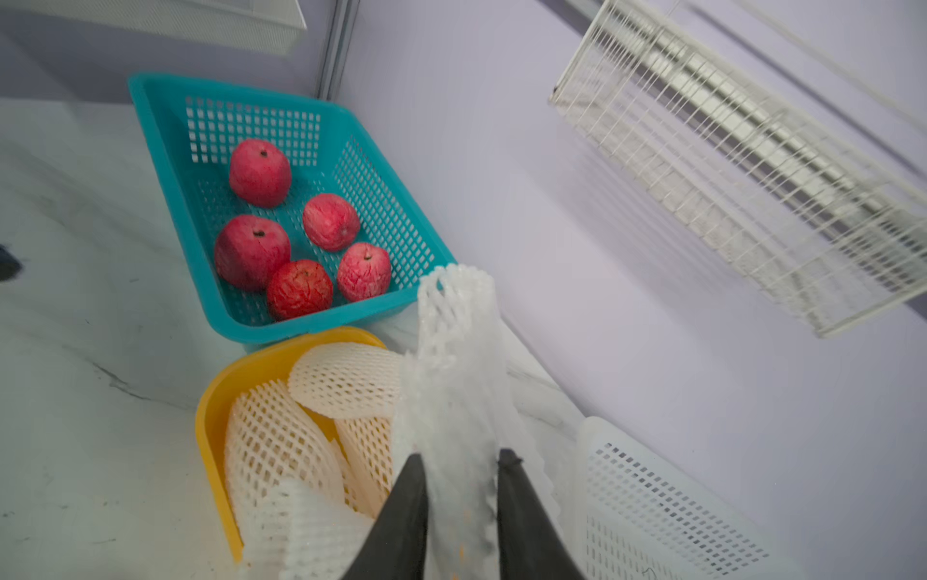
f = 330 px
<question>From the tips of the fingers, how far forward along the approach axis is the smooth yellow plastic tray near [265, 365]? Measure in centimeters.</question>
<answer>approx. 16.3 centimetres</answer>
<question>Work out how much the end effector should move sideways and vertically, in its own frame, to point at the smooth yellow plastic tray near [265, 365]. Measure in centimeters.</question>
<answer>left: 17.2 centimetres, down: 10.1 centimetres</answer>
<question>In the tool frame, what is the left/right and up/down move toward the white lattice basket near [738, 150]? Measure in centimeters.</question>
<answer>right: 28.3 centimetres, up: 5.3 centimetres</answer>
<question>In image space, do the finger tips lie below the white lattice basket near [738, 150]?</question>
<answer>yes</answer>
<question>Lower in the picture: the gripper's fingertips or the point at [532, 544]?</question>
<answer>the point at [532, 544]</answer>
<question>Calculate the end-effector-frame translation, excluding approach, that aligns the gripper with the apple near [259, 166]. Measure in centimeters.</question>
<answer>left: 25.5 centimetres, up: 2.8 centimetres</answer>
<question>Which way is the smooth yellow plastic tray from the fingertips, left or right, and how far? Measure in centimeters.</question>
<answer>left: 17.2 centimetres</answer>
